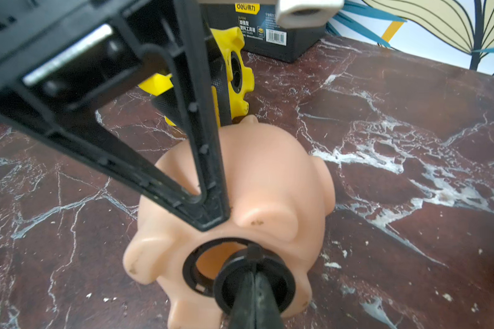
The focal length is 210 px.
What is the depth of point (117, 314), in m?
0.155
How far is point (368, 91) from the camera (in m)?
0.317
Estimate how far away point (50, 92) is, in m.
0.061
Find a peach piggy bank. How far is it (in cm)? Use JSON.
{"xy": [280, 185], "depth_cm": 9.6}
